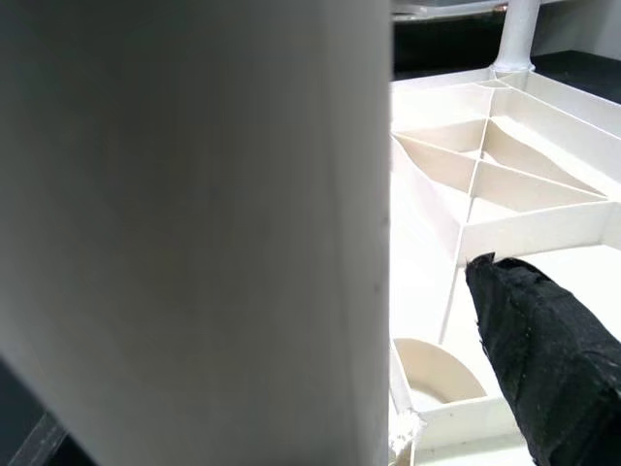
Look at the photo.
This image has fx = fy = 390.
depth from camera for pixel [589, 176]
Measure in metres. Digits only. 0.308
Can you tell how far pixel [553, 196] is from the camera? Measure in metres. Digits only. 0.276
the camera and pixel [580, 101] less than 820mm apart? yes
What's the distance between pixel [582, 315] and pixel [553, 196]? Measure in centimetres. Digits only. 24.2
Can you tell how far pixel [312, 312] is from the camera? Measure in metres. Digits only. 0.052
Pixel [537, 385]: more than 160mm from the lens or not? no
